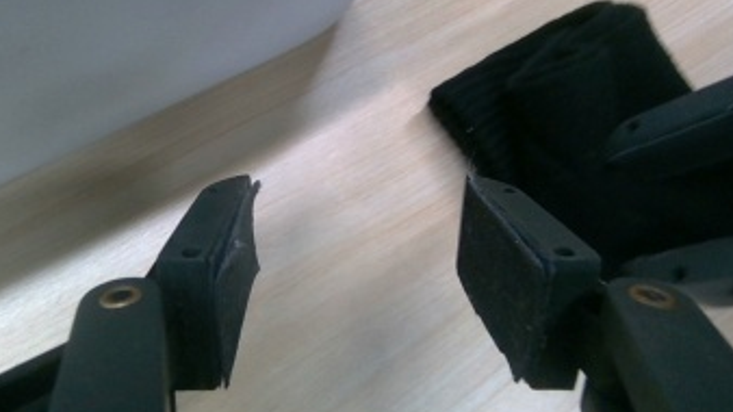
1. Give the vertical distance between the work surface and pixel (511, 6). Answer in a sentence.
Relative to the work surface, the height of pixel (511, 6) is 0 millimetres.
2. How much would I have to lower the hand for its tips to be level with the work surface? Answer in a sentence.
To bring its tips level with the work surface, the hand must descend 29 millimetres.
